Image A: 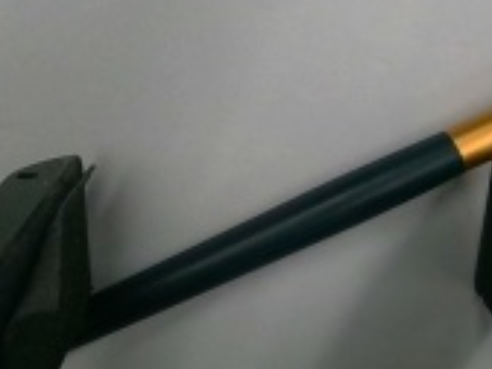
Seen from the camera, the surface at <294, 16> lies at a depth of 10.5 centimetres.
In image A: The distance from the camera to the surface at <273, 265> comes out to 10.6 centimetres.
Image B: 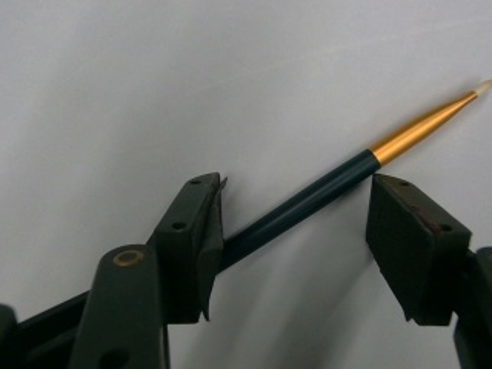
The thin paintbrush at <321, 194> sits 10.5 centimetres from the camera.
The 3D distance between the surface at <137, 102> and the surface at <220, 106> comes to 2.7 centimetres.
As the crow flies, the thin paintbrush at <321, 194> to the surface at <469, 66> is 6.4 centimetres.
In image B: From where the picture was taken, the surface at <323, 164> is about 10.7 centimetres away.
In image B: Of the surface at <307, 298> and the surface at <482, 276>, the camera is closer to the surface at <482, 276>.
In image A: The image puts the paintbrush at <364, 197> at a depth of 10.3 centimetres.
